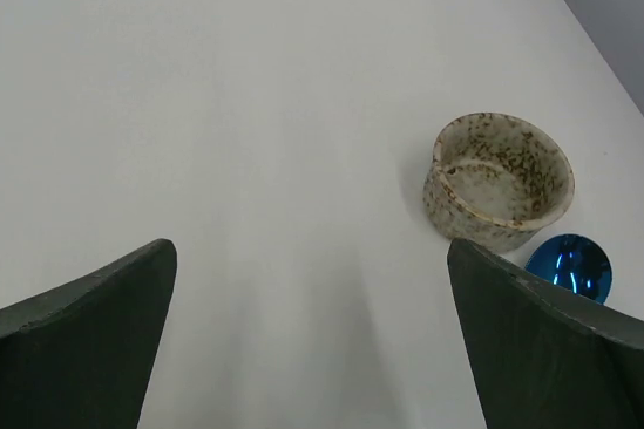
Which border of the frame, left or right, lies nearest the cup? Right.
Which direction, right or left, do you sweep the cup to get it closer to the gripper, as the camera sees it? Left.
